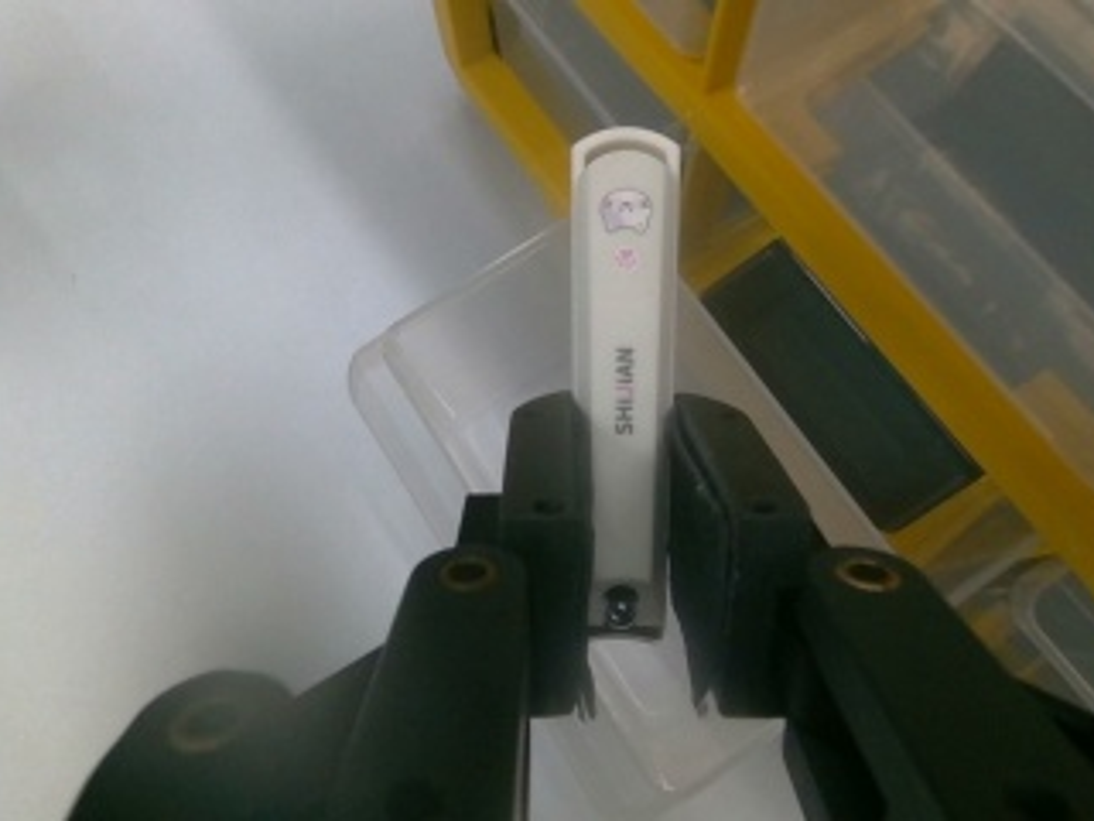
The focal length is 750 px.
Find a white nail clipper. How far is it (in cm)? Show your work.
Pixel: (623, 159)
Edges: (625, 128), (625, 631)
Apparent span = 631 - 128 = 503 px
Actual span ≈ 5.9 cm
Distance from the camera = focal length * actual span / apparent span = 750 * 5.9 / 503 = 8.8 cm
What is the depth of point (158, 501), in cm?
26.9
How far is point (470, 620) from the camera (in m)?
0.06
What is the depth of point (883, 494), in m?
0.25
